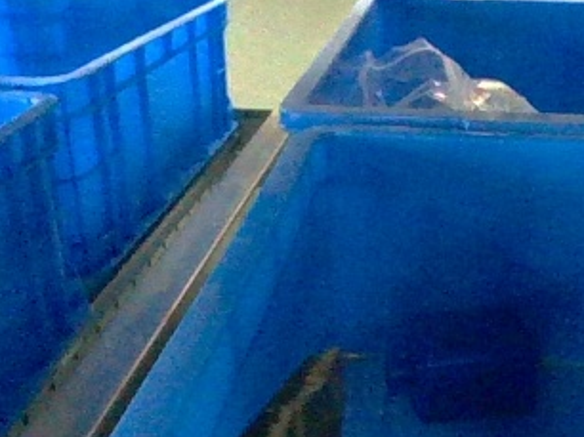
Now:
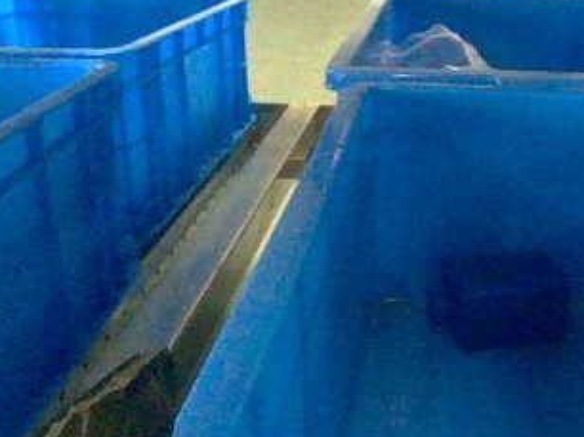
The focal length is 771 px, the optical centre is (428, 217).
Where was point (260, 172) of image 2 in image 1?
[229, 197]
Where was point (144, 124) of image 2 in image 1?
[97, 153]
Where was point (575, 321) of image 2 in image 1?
[549, 384]
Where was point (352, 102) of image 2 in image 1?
[300, 150]
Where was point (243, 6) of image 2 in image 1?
[222, 9]
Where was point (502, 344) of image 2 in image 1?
[466, 414]
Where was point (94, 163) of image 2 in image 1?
[26, 210]
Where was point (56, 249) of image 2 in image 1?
out of view
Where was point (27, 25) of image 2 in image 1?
out of view
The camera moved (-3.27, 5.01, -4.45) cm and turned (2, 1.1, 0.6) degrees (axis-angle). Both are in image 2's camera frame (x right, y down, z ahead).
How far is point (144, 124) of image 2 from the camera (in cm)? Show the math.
In image 1: (97, 153)
Lens distortion: small
Corrected for the turn = (97, 153) rotated by (-2, -1.1, -0.6) degrees = (80, 183)
Parallax in x = 80 - 144 = -64 px
Pixels from centre = 80 - 428 = -348 px
Depth = (focal length * move right - pixels from centre * move ahead) / parallax = (771 * (-3.27) - (-348) * (-4.45)) / (-64) = (-2521.17 - 1548.6) / (-64) = -4069.77 / (-64) = 63.6 cm
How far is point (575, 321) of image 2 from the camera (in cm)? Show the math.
In image 1: (549, 384)
Lens distortion: small
Corrected for the turn = (549, 384) rotated by (-2, -1.1, -0.6) degrees = (537, 411)
Parallax in y = 411 - 321 = 90 px
Pixels from centre = 411 - 217 = 194 px
Depth = (focal length * move down - pixels from centre * move ahead) / parallax = (771 * 5.01 - 194 * (-4.45)) / 90 = (3862.71 - (-863.3)) / 90 = 4726.01 / 90 = 52.5 cm
